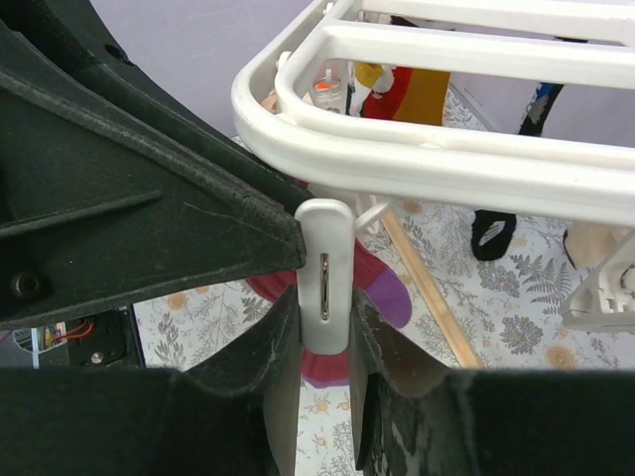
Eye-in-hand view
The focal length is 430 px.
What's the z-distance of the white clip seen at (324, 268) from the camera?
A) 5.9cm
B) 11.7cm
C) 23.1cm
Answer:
B
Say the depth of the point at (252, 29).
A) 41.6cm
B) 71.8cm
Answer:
B
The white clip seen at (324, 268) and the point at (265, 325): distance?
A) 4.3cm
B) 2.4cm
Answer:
B
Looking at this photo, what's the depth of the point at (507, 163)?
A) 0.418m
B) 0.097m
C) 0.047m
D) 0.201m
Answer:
B
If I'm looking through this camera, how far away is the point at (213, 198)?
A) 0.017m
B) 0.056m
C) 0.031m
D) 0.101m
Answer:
D
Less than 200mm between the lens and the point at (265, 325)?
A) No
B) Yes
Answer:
B
